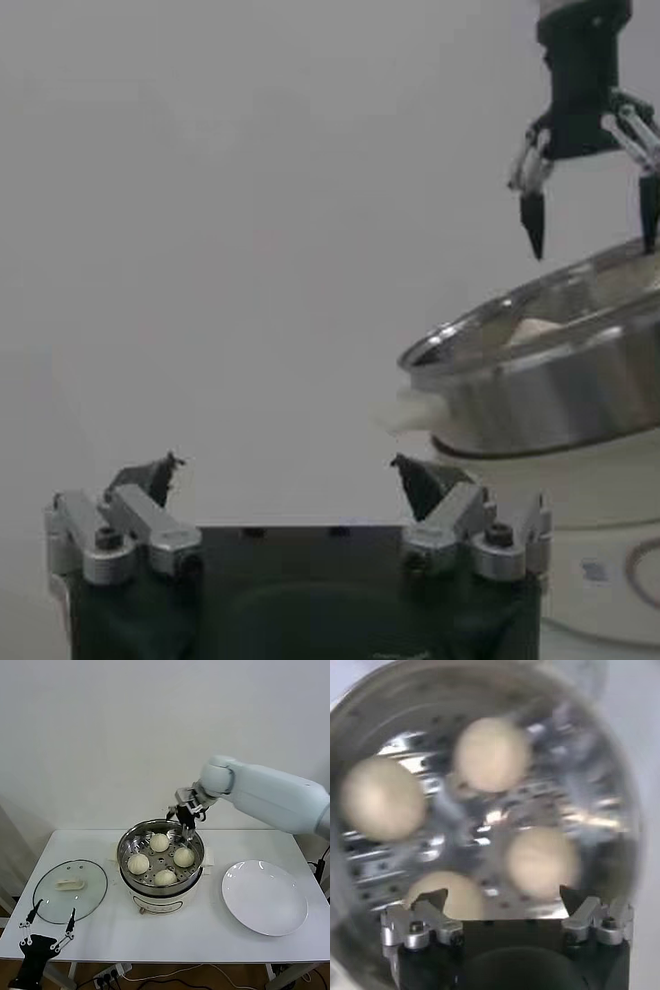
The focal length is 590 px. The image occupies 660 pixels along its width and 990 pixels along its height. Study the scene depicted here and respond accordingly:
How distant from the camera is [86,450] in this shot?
666 mm

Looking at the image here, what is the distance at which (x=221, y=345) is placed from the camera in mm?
705

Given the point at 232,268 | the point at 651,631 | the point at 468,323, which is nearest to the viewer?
the point at 651,631

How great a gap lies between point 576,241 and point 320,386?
399mm

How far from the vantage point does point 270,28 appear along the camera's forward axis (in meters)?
0.725

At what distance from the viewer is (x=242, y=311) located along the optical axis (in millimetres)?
711

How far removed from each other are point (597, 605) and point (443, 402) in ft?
0.499

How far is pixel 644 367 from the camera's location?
35.2 cm

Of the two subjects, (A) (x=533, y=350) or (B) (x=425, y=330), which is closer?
(A) (x=533, y=350)

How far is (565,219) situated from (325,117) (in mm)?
349

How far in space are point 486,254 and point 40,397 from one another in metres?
0.583

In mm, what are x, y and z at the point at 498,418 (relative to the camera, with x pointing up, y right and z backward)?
(-57, 106, -396)

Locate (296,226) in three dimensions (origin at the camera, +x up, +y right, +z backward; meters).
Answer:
(0.126, -0.043, -0.729)

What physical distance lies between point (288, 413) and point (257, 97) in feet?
1.267

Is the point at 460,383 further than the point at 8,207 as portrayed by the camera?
No

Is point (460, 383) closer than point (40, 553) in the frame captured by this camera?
Yes

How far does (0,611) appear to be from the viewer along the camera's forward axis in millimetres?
643

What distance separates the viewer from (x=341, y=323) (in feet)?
2.434

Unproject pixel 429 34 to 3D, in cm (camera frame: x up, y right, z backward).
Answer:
(37.6, 12.4, -78.0)

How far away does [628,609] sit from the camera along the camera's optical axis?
14.69 inches

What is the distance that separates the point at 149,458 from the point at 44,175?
0.355 meters

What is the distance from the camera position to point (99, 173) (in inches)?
26.36

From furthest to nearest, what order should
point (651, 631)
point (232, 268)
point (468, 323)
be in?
point (232, 268) → point (468, 323) → point (651, 631)
